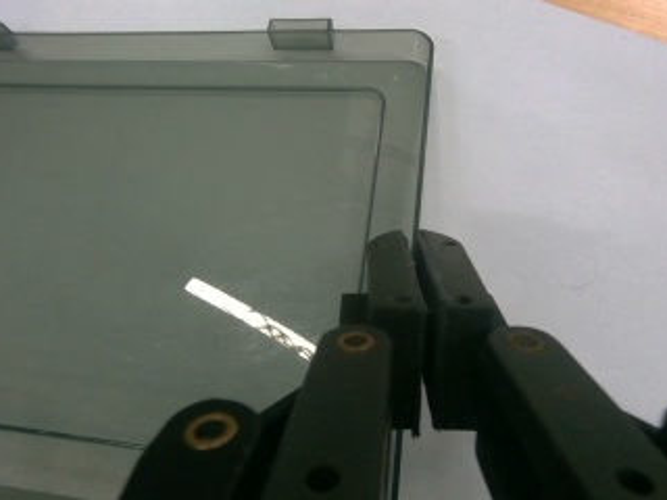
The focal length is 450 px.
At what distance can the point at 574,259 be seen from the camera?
12.0 cm

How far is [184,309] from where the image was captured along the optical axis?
12.2cm

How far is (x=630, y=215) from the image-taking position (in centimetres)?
12.0

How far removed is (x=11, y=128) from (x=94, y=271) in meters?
0.072

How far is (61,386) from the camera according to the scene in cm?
12.2

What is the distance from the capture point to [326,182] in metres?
0.127

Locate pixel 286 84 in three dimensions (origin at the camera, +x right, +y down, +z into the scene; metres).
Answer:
(-0.014, -0.052, 0.143)

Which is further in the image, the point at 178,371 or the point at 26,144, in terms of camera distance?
the point at 26,144

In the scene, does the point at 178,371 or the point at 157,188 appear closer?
the point at 178,371

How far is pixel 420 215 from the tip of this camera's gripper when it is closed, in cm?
2.1

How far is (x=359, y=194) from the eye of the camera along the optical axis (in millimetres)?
123

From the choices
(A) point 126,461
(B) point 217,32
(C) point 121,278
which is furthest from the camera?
(B) point 217,32

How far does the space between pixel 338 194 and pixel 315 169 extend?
11 mm

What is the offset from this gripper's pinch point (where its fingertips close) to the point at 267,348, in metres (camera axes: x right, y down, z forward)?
(-0.033, 0.018, 0.001)

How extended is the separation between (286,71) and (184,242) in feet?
0.205

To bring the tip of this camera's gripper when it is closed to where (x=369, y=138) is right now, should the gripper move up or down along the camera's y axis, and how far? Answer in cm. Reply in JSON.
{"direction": "up", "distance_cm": 3.8}

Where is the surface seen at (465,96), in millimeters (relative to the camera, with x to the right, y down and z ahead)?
(41, -47, 137)

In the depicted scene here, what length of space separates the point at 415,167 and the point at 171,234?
72 mm

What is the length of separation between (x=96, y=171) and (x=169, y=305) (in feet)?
0.184

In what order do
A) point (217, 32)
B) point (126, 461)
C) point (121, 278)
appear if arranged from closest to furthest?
point (126, 461) < point (121, 278) < point (217, 32)

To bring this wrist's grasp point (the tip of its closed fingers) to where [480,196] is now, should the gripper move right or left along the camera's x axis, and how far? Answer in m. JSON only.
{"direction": "right", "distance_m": 0.025}

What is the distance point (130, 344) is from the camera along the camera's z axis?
0.400 ft

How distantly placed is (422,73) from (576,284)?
7.7 cm

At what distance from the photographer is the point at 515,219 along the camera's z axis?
0.126 meters

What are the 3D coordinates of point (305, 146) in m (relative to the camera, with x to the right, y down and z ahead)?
(-0.008, -0.030, 0.133)

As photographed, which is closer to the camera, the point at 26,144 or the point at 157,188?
the point at 157,188

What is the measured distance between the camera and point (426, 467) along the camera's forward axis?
11.5cm
